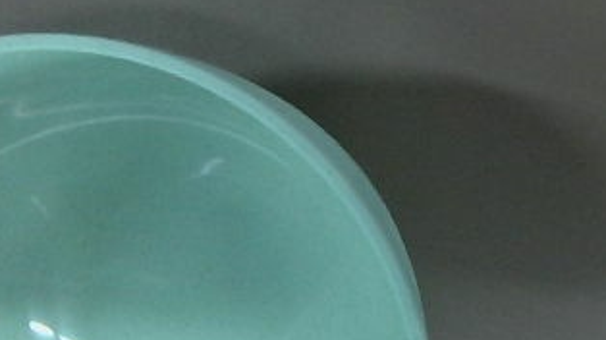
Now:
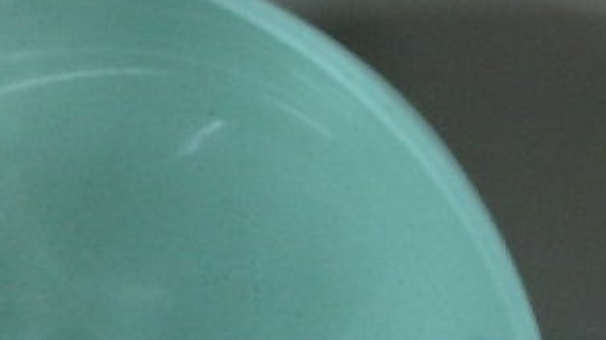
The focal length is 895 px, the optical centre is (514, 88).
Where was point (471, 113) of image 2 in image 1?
[406, 153]
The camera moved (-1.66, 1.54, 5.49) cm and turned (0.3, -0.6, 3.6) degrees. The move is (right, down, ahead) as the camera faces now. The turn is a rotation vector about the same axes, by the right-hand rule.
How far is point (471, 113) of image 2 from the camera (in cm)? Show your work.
Match in image 1: (406, 153)
Lens distortion: small
Without the rotation = (406, 153) rotated by (-0.3, 0.6, -3.6) degrees = (420, 164)
Disparity in x = 420 - 471 = -51 px
Pixels from centre = 420 - 514 = -94 px
Depth = (focal length × move right - pixels from centre × move ahead) / disparity = (895 × (-1.66) - (-94) × 5.49) / (-51) = (-1485.7 - (-516.06)) / (-51) = -969.64 / (-51) = 19.0 cm
